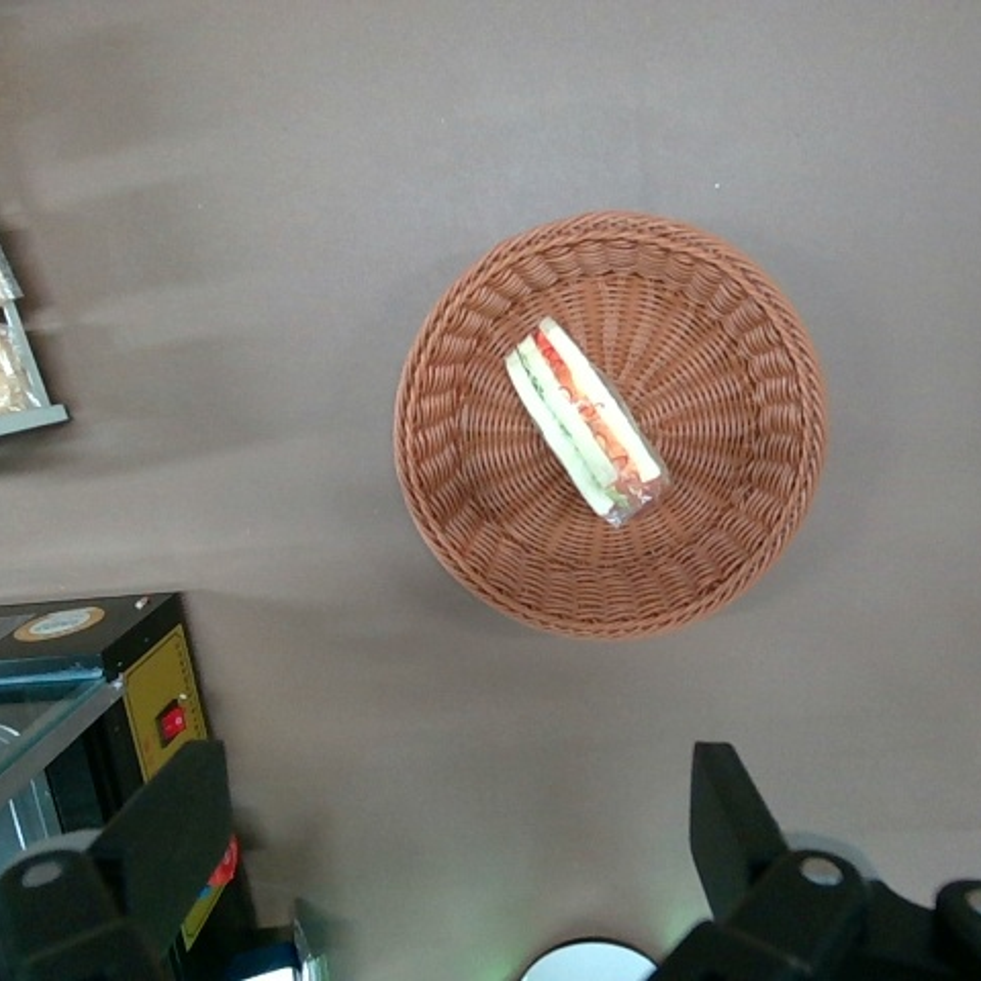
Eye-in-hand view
Locate the sandwich and estimate the distance from the camera (millimeters). Return JSON. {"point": [581, 419], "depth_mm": 502}
Can the camera see the round reddish-brown basket right now? Return JSON. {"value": true}
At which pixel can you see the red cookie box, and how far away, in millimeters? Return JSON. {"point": null, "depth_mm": null}
